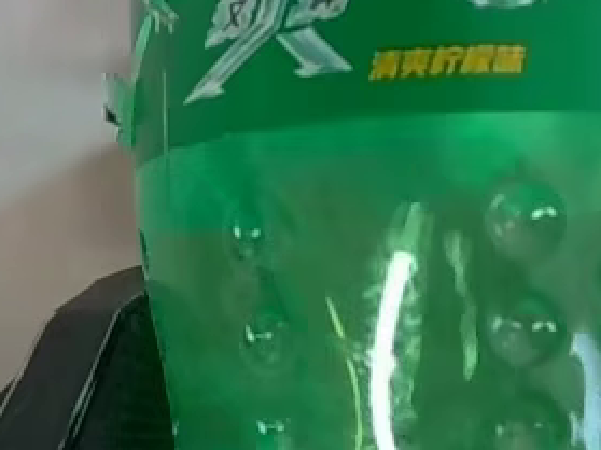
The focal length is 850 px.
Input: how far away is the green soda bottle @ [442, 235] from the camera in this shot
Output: Its depth is about 6.8 cm.
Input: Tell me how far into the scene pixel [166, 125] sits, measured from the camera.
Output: I'd estimate 7.8 cm.
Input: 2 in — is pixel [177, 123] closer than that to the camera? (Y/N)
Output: N
